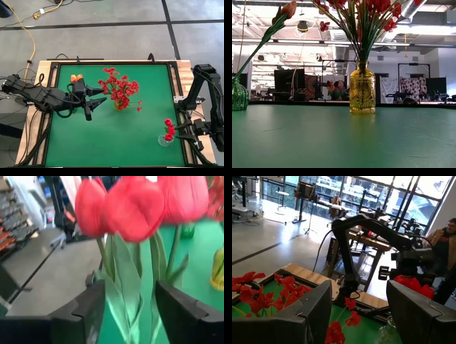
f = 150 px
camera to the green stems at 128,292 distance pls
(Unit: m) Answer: Roughly 0.12 m
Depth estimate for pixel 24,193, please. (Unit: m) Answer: Roughly 3.92 m
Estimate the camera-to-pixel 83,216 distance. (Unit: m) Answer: Roughly 0.12 m
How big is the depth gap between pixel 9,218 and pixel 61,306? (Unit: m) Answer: Roughly 1.94 m
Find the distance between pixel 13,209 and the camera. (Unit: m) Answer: Roughly 3.82 m
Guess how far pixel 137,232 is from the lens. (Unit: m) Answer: Roughly 0.10 m
